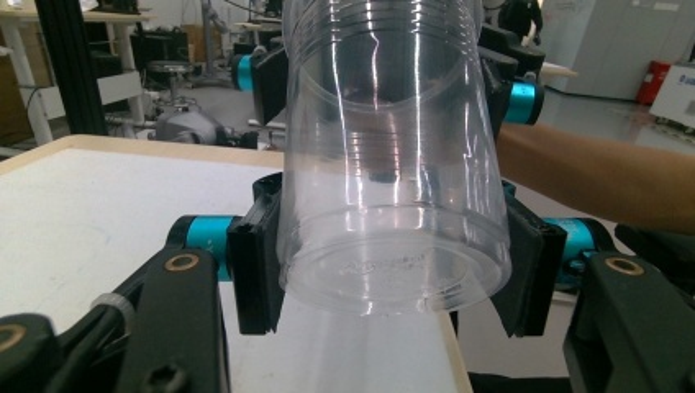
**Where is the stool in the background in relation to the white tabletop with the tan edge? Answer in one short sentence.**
The stool is behind the white tabletop.

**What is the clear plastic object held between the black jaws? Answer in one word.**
Cup

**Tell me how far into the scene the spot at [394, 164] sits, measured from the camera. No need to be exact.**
8 centimetres

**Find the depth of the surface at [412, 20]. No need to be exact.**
9 centimetres

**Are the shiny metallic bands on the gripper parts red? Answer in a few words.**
No, they are teal blue.

